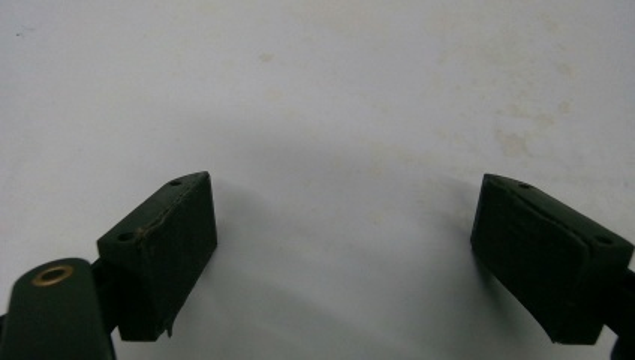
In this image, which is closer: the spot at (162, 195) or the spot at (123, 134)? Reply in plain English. Should be the spot at (162, 195).
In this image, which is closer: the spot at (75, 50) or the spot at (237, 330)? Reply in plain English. Should be the spot at (237, 330).
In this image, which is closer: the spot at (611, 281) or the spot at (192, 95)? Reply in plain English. Should be the spot at (611, 281).
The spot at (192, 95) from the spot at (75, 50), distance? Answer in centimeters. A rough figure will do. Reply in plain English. My estimate is 7 centimeters.
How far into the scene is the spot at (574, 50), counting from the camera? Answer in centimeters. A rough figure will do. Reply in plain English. About 16 centimeters.
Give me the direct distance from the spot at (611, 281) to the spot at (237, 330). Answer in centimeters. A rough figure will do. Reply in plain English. They're about 11 centimeters apart.
